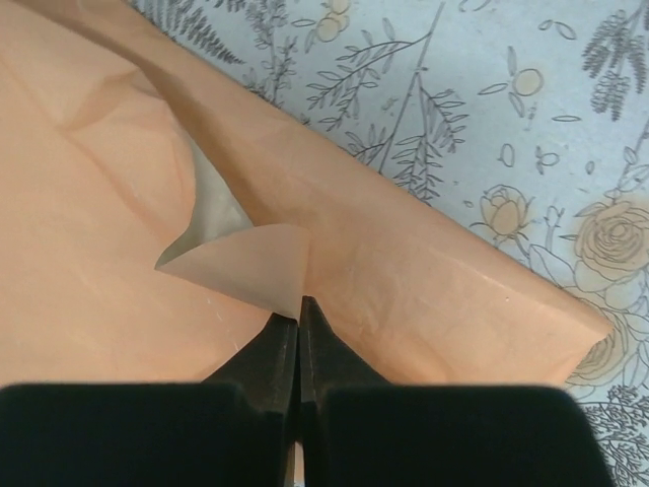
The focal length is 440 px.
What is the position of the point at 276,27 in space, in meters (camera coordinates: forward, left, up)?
(0.178, 0.020, 0.088)

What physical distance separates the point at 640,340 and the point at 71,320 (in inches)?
10.61

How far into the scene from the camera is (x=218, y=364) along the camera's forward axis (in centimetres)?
22.1

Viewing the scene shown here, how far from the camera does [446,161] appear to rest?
17.0cm

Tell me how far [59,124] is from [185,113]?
0.213 feet

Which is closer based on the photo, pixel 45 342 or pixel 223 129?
pixel 223 129

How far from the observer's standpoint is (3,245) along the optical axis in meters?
0.233

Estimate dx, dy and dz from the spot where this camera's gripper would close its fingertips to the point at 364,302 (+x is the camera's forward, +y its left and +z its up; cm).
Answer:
(3.8, -2.5, -0.5)

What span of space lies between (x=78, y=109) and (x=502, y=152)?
181 millimetres

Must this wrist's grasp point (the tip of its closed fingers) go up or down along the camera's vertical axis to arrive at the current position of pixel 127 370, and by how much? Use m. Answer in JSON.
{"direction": "down", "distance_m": 0.051}

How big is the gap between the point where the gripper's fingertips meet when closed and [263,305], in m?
0.016

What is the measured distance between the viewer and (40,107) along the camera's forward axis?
20.0 cm

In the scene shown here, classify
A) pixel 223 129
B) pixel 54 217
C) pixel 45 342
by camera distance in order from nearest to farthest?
pixel 223 129 → pixel 54 217 → pixel 45 342

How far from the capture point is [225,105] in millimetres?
185

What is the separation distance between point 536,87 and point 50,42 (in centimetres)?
20.2

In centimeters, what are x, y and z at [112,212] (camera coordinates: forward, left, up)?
(21.1, 10.5, 1.5)

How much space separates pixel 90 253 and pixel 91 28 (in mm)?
108

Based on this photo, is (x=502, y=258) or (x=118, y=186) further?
(x=118, y=186)

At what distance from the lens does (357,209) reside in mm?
177

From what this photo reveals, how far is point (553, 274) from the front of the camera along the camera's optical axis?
0.167 metres

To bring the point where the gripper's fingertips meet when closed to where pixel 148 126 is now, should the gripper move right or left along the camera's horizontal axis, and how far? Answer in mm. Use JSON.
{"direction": "left", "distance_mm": 67}

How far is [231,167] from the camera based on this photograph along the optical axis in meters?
0.187

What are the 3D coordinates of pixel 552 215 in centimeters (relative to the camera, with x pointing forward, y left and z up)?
(16.3, -8.4, 1.0)

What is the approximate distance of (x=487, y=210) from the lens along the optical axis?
0.169m

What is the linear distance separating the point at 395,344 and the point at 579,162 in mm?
98

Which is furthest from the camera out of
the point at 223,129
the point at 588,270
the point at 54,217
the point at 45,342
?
the point at 45,342

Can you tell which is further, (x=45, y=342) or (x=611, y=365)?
(x=45, y=342)
